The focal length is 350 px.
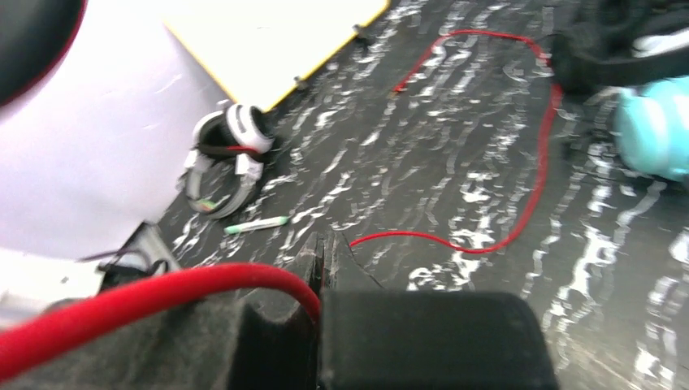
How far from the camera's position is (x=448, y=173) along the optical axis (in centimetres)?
43.9

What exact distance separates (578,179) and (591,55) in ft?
0.41

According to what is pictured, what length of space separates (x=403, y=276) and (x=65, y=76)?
0.65 metres

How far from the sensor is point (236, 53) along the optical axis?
2.182 feet

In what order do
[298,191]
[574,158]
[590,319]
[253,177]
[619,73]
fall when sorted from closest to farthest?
[590,319] → [619,73] → [574,158] → [298,191] → [253,177]

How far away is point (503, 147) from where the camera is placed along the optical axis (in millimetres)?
418

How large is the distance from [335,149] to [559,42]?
32.5 centimetres

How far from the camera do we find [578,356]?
288 mm

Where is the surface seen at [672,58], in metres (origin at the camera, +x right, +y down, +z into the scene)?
(0.276, -0.118, 0.295)

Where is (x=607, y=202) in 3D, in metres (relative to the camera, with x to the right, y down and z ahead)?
(0.250, 0.004, 0.332)

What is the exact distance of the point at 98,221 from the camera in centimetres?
70.7

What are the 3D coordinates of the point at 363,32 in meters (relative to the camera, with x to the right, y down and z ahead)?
(0.035, -0.311, 0.659)

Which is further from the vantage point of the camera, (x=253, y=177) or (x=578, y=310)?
(x=253, y=177)

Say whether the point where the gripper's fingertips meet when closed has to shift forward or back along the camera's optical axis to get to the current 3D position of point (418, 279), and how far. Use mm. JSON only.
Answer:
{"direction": "forward", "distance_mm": 243}

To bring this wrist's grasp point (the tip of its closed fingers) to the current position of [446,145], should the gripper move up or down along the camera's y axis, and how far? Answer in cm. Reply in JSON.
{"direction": "up", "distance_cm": 8.7}

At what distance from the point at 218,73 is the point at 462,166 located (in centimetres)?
49.7

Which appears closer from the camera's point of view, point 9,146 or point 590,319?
point 590,319

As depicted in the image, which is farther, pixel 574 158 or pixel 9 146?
pixel 9 146

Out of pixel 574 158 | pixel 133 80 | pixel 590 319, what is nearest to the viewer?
pixel 590 319

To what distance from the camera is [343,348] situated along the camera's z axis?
0.03m

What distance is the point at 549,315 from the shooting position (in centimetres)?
31.3

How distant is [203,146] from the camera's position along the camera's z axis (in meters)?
0.63

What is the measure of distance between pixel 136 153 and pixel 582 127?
2.483 feet

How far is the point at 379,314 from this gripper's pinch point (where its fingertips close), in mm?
117

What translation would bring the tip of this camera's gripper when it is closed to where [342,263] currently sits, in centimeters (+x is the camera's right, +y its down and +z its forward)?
(0.7, 0.2, -4.5)

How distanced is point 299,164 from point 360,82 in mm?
182

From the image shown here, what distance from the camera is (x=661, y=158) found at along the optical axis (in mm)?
283
